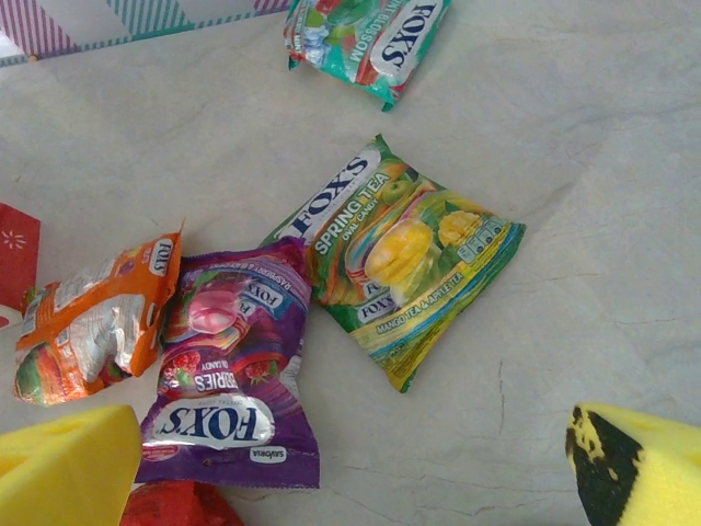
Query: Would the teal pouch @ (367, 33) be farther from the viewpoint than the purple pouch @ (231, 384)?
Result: yes
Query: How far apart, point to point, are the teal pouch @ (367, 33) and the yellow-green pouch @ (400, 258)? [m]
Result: I get 0.213 m.
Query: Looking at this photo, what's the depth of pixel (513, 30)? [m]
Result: About 0.374 m from the camera.
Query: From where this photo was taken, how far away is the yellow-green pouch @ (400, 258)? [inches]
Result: Its depth is about 11.2 in.
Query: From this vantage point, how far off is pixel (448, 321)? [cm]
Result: Close to 27.6 cm.
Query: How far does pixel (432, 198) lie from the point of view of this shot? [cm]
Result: The camera is 28.9 cm from pixel (432, 198).
